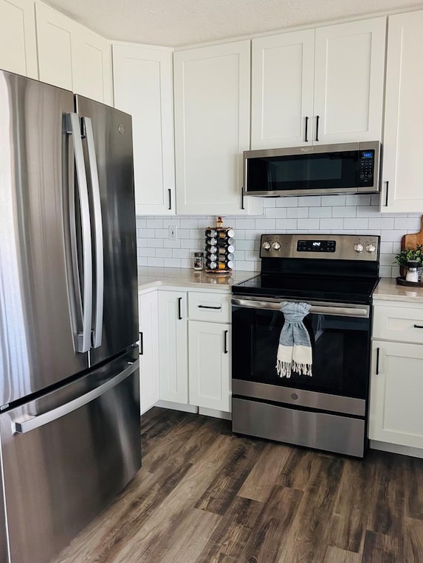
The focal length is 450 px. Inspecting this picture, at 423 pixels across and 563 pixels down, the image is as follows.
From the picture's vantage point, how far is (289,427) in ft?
8.35

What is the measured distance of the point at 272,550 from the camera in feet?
5.94

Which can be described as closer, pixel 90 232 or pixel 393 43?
pixel 90 232

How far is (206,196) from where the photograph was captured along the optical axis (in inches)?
115

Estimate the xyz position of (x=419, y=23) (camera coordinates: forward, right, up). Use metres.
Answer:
(2.28, 1.07, 1.33)

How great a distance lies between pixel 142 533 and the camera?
1.91 m

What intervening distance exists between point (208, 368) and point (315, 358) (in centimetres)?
68

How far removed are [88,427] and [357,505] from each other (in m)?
1.27

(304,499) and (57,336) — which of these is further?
(304,499)

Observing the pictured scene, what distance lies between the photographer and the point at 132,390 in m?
2.16

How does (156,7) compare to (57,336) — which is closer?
(57,336)

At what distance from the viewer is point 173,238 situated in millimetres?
3382

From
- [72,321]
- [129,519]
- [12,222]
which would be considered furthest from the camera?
[129,519]

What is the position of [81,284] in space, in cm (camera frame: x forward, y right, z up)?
(170, -49, -1)

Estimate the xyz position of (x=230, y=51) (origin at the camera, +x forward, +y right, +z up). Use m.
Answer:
(2.71, 0.12, 1.40)

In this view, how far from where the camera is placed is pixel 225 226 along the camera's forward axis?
320 cm

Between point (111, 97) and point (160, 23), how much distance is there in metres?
0.53

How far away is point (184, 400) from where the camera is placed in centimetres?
288

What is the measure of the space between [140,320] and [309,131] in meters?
1.48

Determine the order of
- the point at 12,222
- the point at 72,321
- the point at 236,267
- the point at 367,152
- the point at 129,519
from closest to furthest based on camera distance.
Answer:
the point at 12,222
the point at 72,321
the point at 129,519
the point at 367,152
the point at 236,267

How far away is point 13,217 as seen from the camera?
56.4 inches

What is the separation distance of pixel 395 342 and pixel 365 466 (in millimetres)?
678

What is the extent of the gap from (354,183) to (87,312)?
5.24 feet
